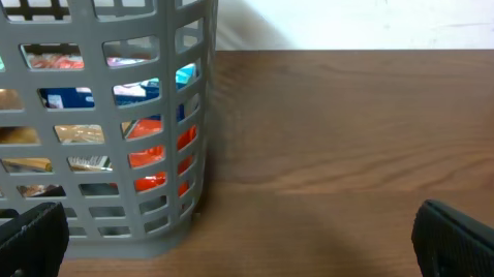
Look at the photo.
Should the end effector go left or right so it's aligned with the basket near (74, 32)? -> I'm going with left.
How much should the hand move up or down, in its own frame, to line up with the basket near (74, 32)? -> Move 1.7in up.
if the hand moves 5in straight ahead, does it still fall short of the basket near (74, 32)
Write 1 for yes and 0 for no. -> 0
